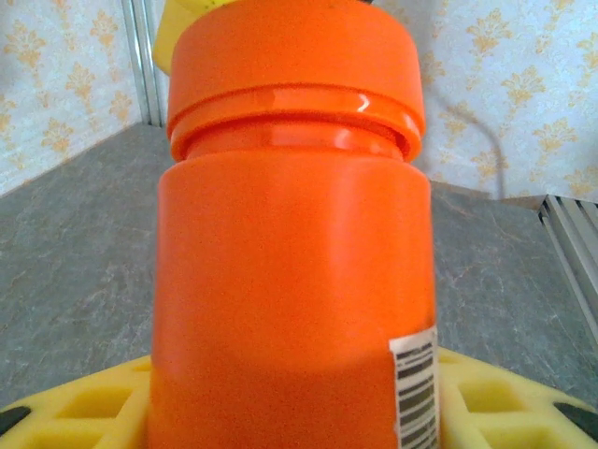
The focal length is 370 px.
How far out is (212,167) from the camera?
5.2 centimetres

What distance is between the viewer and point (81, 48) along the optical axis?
551 mm

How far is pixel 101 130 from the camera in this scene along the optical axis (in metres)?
0.625

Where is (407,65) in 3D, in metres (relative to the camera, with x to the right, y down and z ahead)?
(0.019, -0.026, 0.061)

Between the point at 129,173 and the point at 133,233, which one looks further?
the point at 129,173

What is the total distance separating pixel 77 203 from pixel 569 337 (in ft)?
1.938

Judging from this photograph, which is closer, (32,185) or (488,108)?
(32,185)

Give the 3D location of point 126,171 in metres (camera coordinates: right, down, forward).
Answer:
(-0.253, -0.081, 0.551)

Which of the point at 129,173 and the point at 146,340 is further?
the point at 129,173

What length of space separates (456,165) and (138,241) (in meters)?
0.511

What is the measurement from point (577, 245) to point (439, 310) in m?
0.265

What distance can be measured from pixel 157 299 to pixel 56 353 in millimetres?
322

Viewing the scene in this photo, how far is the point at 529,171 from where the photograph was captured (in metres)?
0.593

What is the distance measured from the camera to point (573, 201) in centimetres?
59.0

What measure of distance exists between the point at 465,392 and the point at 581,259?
20.85 inches

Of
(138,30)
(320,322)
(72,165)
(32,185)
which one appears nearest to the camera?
(320,322)

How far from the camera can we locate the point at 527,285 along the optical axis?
1.393 ft

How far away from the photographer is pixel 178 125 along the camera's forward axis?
0.061 metres

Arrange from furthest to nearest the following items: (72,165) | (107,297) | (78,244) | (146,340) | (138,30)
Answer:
(138,30), (72,165), (78,244), (107,297), (146,340)

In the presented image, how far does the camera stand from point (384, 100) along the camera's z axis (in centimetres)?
5.6

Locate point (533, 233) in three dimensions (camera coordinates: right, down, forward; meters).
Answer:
(0.334, 0.011, 0.511)

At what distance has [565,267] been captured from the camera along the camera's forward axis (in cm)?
48.1

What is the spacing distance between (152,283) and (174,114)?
1.146 ft
